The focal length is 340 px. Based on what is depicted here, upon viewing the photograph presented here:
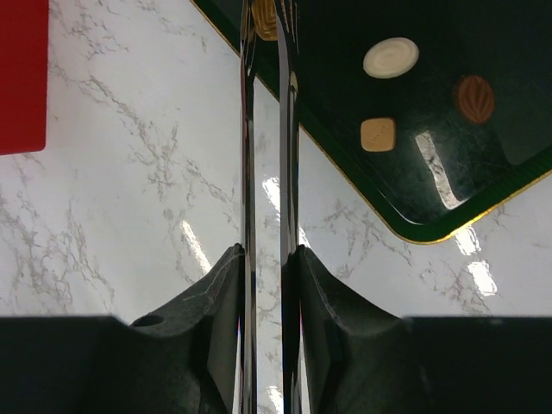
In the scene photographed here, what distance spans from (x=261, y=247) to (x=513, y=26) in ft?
0.86

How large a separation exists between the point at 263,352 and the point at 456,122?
294mm

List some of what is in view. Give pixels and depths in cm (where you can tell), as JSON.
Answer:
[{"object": "green tray", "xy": [414, 198], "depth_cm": 27.5}, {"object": "tweezers", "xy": [247, 155]}]

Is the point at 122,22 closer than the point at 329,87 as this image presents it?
No

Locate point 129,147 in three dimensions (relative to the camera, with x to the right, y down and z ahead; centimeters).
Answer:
(-15.4, -6.5, 35.7)

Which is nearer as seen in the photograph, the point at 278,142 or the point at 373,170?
the point at 373,170

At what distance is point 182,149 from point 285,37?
0.20m

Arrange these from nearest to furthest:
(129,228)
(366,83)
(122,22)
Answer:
(366,83) < (122,22) < (129,228)

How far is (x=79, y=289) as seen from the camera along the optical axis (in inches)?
17.47

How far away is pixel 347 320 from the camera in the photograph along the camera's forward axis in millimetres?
72

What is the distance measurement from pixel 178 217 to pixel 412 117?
9.67 inches

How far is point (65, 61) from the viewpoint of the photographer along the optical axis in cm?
35.5

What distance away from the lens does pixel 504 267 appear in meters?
0.27

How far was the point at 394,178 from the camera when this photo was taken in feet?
0.91

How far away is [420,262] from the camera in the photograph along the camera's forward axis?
291 mm

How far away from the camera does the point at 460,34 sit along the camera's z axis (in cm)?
23.6

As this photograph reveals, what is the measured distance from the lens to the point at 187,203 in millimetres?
352

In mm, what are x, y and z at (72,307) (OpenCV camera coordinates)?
(-277, 137, 458)
